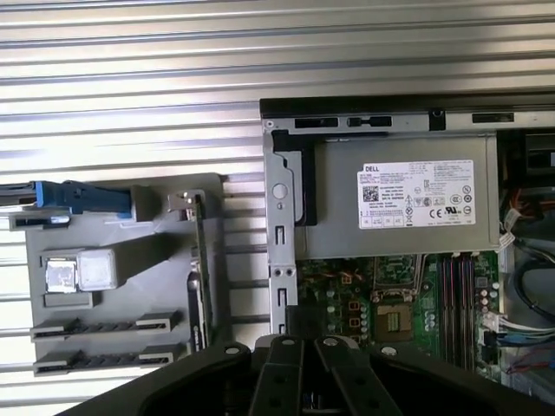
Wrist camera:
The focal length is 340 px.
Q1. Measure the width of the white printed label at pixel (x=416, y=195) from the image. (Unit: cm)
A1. Best guess: 4.3cm.

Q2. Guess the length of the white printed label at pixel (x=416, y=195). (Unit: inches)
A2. It's 3.0in long.

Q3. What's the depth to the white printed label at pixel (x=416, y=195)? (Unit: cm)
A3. About 22.4cm from the camera.

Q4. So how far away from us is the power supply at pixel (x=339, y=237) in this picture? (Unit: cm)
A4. 22.3cm.

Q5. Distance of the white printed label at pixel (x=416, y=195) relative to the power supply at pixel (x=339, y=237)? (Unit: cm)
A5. I'd say 5.8cm.

